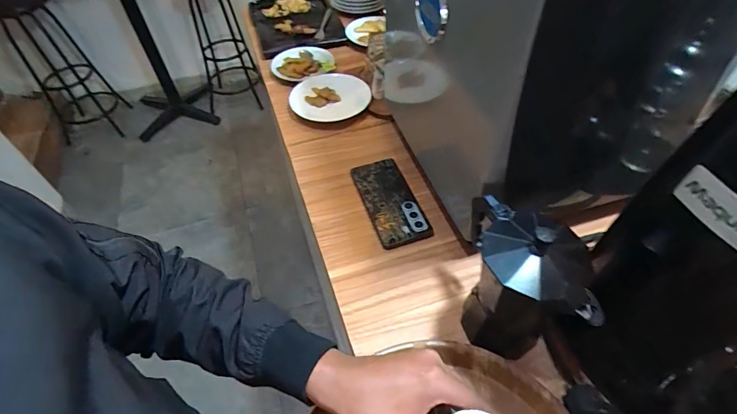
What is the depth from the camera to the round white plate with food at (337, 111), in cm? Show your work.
Edge pixels: (288, 98), (372, 97)
Real span parallel to the image plane ≈ 16.5 cm
Span in pixels = √((372 - 288)² + (98 - 97)²) = 84 px
Focal length ≈ 390 px
Depth = focal length × real span / span in pixels = 390 × 16.5 / 84 = 76.6 cm
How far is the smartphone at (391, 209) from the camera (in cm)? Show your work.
Edge pixels: (373, 162), (410, 243)
Real span parallel to the image plane ≈ 13.7 cm
Span in pixels = √((410 - 373)² + (243 - 162)²) = 89 px
Depth = focal length × real span / span in pixels = 390 × 13.7 / 89 = 60.0 cm
